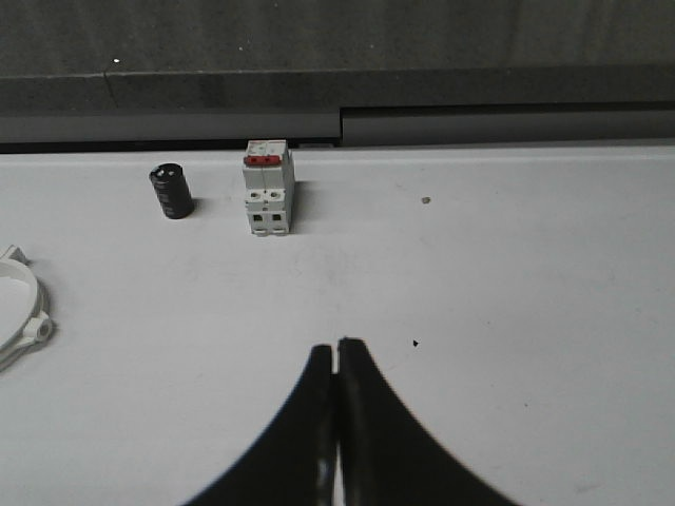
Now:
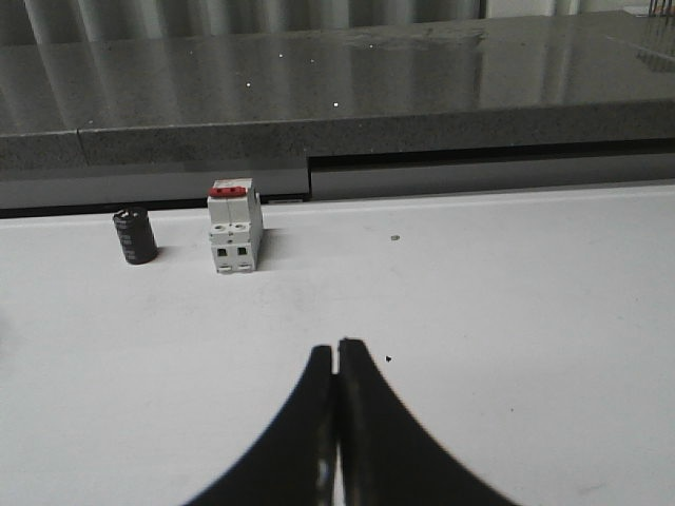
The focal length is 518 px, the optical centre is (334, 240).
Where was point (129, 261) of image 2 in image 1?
[167, 216]
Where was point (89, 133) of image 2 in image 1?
[116, 76]
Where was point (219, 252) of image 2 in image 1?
[255, 217]
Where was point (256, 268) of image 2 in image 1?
[290, 230]
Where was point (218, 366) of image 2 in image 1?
[260, 341]
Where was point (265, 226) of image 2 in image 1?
[297, 178]
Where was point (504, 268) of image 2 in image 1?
[532, 243]
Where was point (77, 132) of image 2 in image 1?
[104, 75]
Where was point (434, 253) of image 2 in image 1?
[463, 221]
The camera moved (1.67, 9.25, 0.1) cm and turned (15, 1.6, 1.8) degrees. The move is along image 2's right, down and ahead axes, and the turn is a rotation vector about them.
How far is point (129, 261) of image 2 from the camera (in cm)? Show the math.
Match in image 1: (167, 216)
Lens distortion: small
Without the rotation = (167, 216) rotated by (-15, -1.6, -1.8) degrees = (148, 360)
Parallax in y = 360 − 261 = 99 px
Pixels from centre = 360 − 240 = 120 px
Depth = (focal length × move down − pixels from centre × move ahead) / parallax = (518 × 9.25 − 120 × 0.1) / 99 = (4791.5 − 12) / 99 = 4779.5 / 99 = 48.3 cm
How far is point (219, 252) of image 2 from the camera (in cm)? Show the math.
Match in image 1: (255, 217)
Lens distortion: small
Without the rotation = (255, 217) rotated by (-15, -1.6, -1.8) degrees = (239, 357)
Parallax in y = 357 − 252 = 105 px
Pixels from centre = 357 − 240 = 117 px
Depth = (focal length × move down − pixels from centre × move ahead) / parallax = (518 × 9.25 − 117 × 0.1) / 105 = (4791.5 − 11.7) / 105 = 4779.8 / 105 = 45.5 cm
